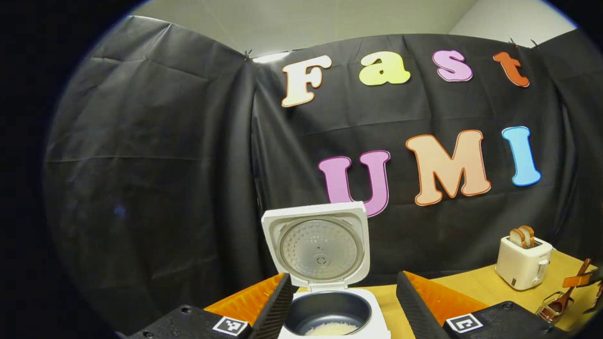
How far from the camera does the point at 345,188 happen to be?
77.2 cm

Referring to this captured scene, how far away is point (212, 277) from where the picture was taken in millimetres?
561

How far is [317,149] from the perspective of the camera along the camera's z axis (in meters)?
0.846

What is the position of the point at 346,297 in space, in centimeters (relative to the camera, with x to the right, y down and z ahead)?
(9.0, 33.9, 38.2)

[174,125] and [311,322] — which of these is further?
[174,125]

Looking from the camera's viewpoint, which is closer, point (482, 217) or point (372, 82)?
point (482, 217)

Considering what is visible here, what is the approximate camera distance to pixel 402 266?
0.645m

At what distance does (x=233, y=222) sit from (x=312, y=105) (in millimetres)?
648

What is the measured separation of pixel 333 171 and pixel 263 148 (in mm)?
326

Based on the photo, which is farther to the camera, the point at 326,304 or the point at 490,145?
the point at 490,145

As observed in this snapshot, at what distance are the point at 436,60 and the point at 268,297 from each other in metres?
1.008

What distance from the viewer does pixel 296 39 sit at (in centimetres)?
95.8

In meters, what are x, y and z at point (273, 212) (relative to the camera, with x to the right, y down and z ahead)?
(-0.061, 0.101, 0.420)

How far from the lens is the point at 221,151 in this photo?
76.3cm

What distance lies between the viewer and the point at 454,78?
23.43 inches

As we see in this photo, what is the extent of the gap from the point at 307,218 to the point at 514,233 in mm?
605

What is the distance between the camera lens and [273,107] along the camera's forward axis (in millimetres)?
962
